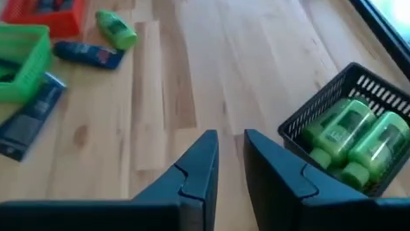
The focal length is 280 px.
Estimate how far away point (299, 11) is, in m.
0.514
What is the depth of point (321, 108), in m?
0.348
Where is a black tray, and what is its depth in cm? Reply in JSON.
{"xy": [358, 130], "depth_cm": 30.8}
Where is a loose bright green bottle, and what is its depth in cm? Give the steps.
Location: (117, 27)
Edges: (105, 37), (123, 20)
Size in pixels = sqrt((123 - 105)^2 + (37 - 20)^2) = 25 px
Actual size: about 4.0 cm
Distance = focal length * actual size / size in pixels = 280 * 4.0 / 25 = 44.8 cm
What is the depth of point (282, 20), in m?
0.500
